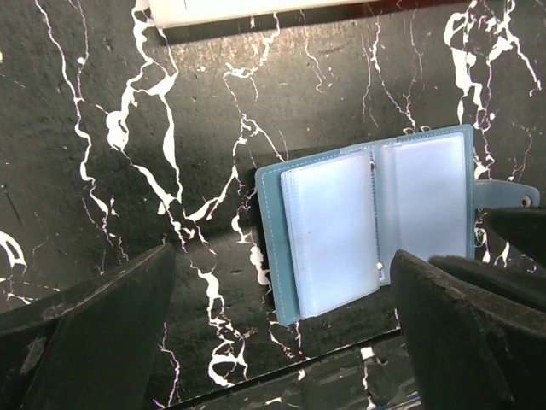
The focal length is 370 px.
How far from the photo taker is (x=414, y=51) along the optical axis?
230mm

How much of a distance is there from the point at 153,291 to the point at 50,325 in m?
0.054

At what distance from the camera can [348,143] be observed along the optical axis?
235 mm

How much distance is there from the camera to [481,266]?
0.536 ft

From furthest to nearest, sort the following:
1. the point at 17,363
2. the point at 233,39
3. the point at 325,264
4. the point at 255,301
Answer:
the point at 255,301
the point at 325,264
the point at 233,39
the point at 17,363

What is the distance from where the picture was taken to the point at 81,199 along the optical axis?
0.209m

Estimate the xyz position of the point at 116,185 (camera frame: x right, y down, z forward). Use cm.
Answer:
(-8.8, -1.1, 21.1)

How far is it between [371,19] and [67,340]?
0.223 metres

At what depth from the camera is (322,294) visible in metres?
0.230

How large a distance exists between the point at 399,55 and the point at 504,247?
0.570 feet

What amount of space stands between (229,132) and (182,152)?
2.9 cm

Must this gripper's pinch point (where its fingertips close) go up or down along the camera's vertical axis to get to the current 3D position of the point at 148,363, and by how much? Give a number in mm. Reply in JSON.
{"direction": "down", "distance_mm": 34}

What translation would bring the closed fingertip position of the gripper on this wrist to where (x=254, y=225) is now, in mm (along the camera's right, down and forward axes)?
(-14, -6, 85)

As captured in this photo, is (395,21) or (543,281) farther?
(395,21)

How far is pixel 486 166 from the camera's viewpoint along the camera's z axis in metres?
0.262

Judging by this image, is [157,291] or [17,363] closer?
[17,363]

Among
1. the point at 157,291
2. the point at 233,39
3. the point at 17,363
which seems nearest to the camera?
the point at 17,363

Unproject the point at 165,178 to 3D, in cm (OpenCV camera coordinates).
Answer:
(-6.2, -1.5, 21.6)

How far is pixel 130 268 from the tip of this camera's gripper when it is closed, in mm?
58

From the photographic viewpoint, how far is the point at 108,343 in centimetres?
9.6

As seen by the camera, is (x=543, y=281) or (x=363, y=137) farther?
(x=363, y=137)

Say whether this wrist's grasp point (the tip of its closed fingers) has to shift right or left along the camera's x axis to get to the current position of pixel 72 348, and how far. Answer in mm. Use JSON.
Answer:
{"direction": "left", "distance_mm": 46}

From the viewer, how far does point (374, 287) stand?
0.812ft

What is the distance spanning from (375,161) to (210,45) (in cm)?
12.0

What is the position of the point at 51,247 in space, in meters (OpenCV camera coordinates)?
(-0.125, 0.024, 0.211)

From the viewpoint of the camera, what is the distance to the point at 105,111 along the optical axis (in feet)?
0.659
